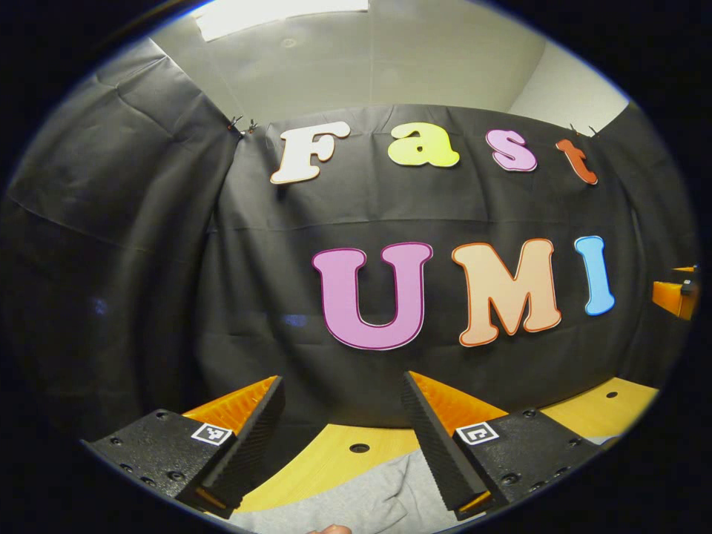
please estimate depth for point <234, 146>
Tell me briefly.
Looking through the camera, point <234, 146> is about 86.3 cm away.
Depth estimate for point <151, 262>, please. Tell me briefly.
The depth of point <151, 262> is 47.1 cm.
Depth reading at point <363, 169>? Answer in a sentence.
As far as I can tell, point <363, 169> is 74.8 cm from the camera.
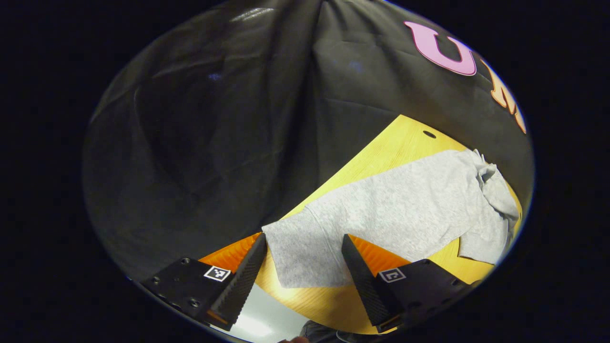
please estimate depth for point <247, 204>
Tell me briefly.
Looking through the camera, point <247, 204> is about 59.9 cm away.
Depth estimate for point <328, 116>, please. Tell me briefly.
The depth of point <328, 116> is 71.2 cm.
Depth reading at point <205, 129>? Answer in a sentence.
As far as I can tell, point <205, 129> is 34.2 cm from the camera.
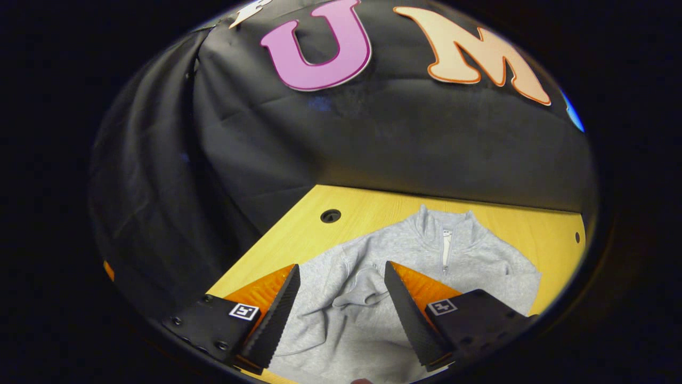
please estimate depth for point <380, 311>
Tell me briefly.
Looking through the camera, point <380, 311> is about 19.5 cm away.
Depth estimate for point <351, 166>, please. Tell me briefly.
The depth of point <351, 166> is 47.0 cm.
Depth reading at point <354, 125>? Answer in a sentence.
As far as I can tell, point <354, 125> is 38.6 cm from the camera.
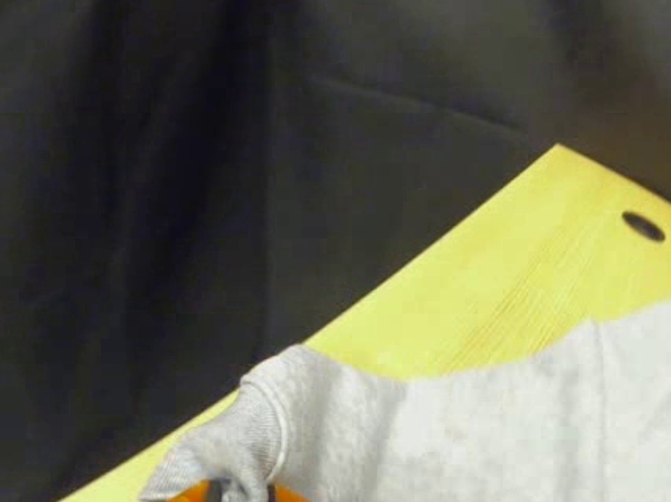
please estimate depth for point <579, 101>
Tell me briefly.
Looking through the camera, point <579, 101> is about 58.7 cm away.
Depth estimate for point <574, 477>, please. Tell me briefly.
The depth of point <574, 477> is 20.0 cm.
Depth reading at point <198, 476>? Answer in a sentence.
As far as I can tell, point <198, 476> is 14.2 cm from the camera.
